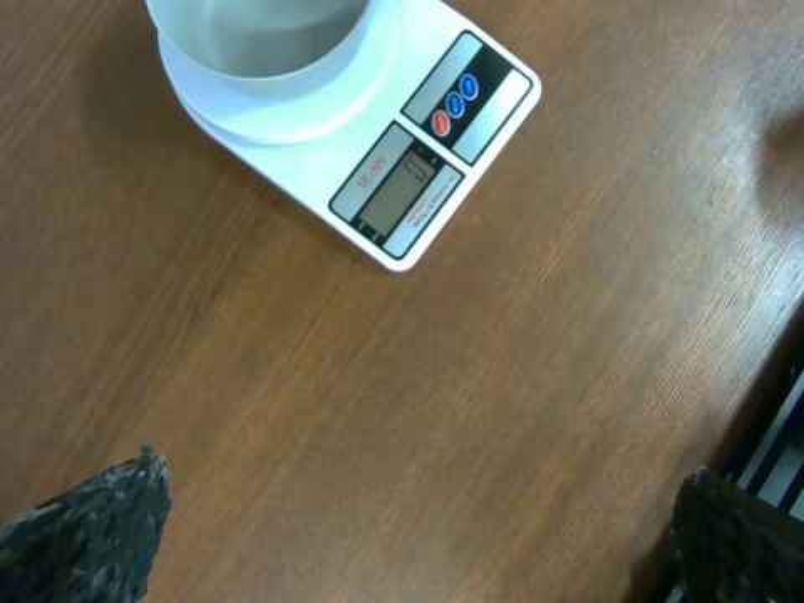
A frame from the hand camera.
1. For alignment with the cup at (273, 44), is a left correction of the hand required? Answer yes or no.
Yes
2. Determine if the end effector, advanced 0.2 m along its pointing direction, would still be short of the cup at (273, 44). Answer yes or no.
Yes
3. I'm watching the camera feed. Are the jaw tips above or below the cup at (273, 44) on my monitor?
Below
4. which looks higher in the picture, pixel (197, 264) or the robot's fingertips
Pixel (197, 264)
